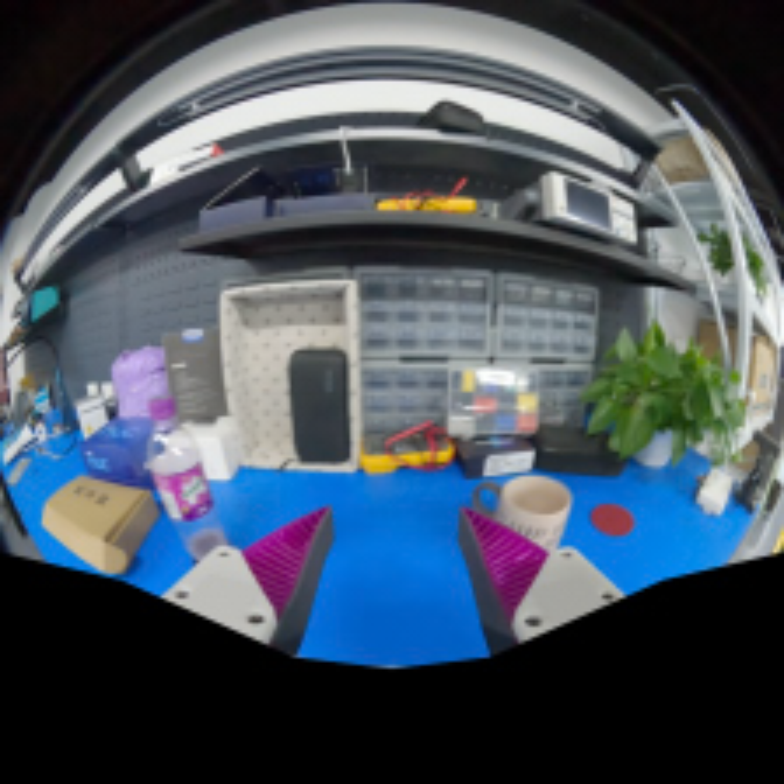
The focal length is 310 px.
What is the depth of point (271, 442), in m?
0.626
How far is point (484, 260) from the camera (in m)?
0.711
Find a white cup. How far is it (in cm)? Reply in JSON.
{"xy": [218, 449], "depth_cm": 49.0}
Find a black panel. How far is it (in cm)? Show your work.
Pixel: (316, 393)
Edge pixels: (292, 406), (348, 406)
Size in the image = 348 - 292 = 56 px
True size ≈ 10.2 cm
Depth = focal length × true size / size in the image = 310 × 10.2 / 56 = 56.5 cm
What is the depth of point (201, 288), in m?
0.695
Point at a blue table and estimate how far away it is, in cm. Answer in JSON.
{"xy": [393, 526], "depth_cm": 41.6}
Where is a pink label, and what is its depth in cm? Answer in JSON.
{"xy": [183, 488], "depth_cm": 23.0}
